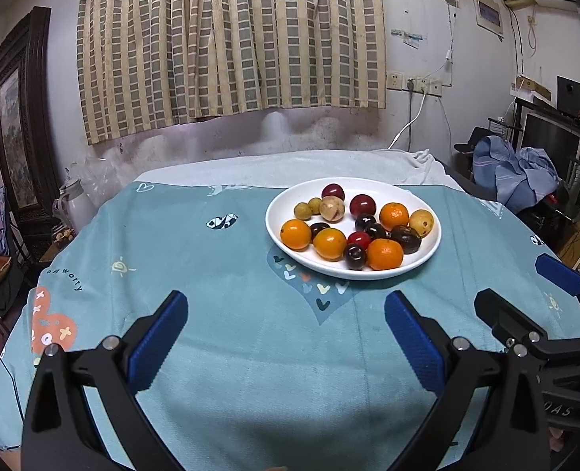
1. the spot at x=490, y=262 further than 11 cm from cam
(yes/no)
yes
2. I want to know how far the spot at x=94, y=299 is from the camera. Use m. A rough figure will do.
0.24
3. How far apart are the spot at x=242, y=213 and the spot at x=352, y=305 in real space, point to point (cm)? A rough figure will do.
24
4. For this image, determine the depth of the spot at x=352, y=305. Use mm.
249
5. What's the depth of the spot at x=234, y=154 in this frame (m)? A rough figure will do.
1.09
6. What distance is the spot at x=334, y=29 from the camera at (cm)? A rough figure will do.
68
